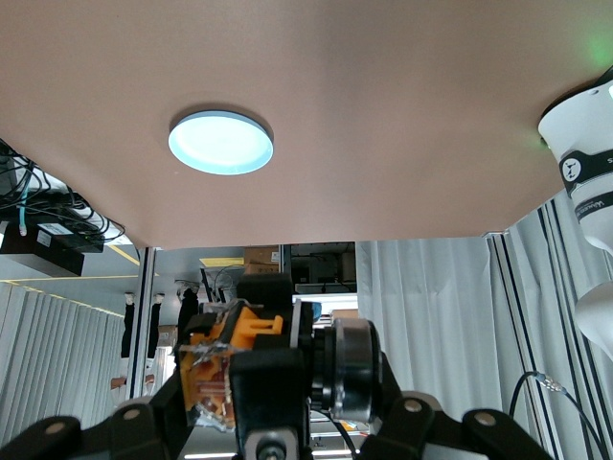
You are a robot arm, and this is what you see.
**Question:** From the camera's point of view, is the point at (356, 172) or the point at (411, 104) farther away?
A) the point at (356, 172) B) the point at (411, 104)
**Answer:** A) the point at (356, 172)

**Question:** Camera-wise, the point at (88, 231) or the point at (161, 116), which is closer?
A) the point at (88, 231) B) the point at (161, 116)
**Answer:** B) the point at (161, 116)

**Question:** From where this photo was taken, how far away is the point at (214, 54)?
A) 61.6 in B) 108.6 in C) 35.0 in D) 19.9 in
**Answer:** D) 19.9 in

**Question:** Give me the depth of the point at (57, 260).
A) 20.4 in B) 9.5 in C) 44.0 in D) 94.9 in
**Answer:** C) 44.0 in

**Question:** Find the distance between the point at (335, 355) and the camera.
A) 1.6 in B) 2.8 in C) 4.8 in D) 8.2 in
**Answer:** C) 4.8 in

